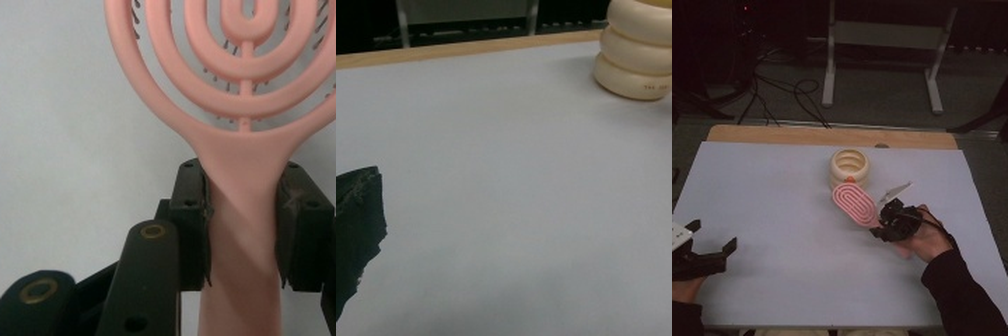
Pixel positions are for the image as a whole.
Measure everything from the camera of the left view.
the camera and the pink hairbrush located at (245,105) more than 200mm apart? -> no
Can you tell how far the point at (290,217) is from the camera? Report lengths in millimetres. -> 73mm
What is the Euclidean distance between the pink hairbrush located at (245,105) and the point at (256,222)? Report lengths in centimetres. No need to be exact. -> 3cm
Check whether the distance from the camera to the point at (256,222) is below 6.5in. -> yes
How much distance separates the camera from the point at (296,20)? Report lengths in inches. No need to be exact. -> 3in
